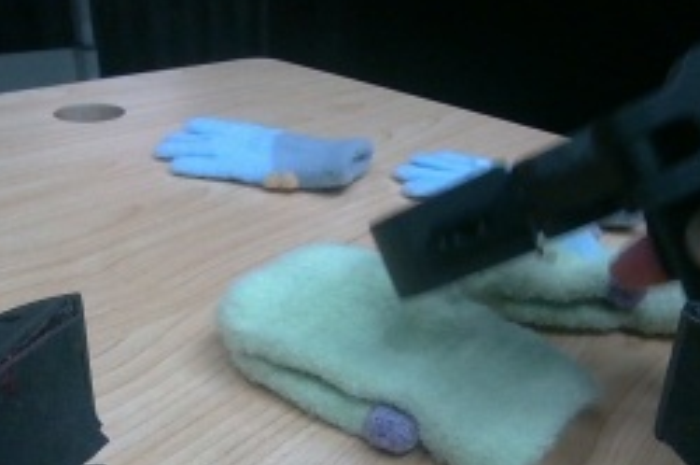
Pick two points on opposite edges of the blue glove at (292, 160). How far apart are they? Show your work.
Actual span: about 12.6 cm
Edges: (165, 143), (364, 170)
Span in the image = sqrt((364 - 165)^2 + (170 - 143)^2) = 201 px
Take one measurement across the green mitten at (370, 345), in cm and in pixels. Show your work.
Actual span: about 11.0 cm
Edges: (239, 280), (557, 439)
Span in the image = sqrt((557 - 239)^2 + (439 - 280)^2) = 356 px
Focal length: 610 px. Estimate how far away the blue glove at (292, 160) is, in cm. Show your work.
Depth = focal length * actual span / span in the image = 610 * 12.6 / 201 = 38.2 cm
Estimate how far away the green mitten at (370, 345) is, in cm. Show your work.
Depth = focal length * actual span / span in the image = 610 * 11.0 / 356 = 18.8 cm
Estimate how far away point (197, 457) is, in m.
0.172
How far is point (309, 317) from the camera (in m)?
0.195
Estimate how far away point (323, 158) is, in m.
0.341
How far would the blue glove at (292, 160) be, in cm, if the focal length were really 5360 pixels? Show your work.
Depth = focal length * actual span / span in the image = 5360 * 12.6 / 201 = 336.0 cm
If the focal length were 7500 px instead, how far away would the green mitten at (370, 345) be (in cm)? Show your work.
Depth = focal length * actual span / span in the image = 7500 * 11.0 / 356 = 231.7 cm
